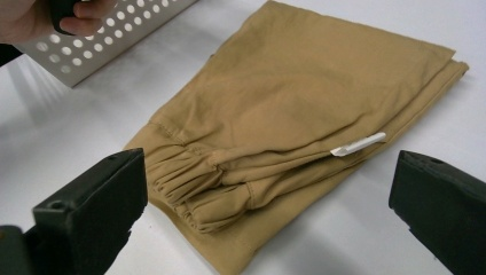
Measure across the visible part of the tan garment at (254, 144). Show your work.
Physical span ~ 21.2 cm
Opposite edges: (174, 222), (374, 28)
Span in the image = sqrt((374 - 174)**2 + (222 - 28)**2) = 279 px
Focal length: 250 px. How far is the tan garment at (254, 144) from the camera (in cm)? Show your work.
Distance from the camera = focal length * physical span / span in the image = 250 * 21.2 / 279 = 19.0 cm
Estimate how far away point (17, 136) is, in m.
0.277
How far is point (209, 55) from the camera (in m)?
0.277
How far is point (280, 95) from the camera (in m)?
0.191
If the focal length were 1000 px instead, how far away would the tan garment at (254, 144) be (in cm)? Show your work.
Distance from the camera = focal length * physical span / span in the image = 1000 * 21.2 / 279 = 76.0 cm
